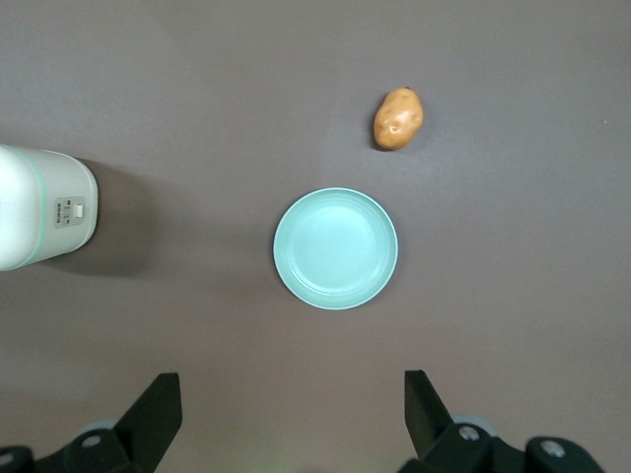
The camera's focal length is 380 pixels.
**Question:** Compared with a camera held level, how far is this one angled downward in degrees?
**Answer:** Around 82°.

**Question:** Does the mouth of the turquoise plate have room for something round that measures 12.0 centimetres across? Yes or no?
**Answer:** Yes.

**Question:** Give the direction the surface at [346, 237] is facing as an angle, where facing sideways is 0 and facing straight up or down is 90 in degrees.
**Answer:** Around 90°.

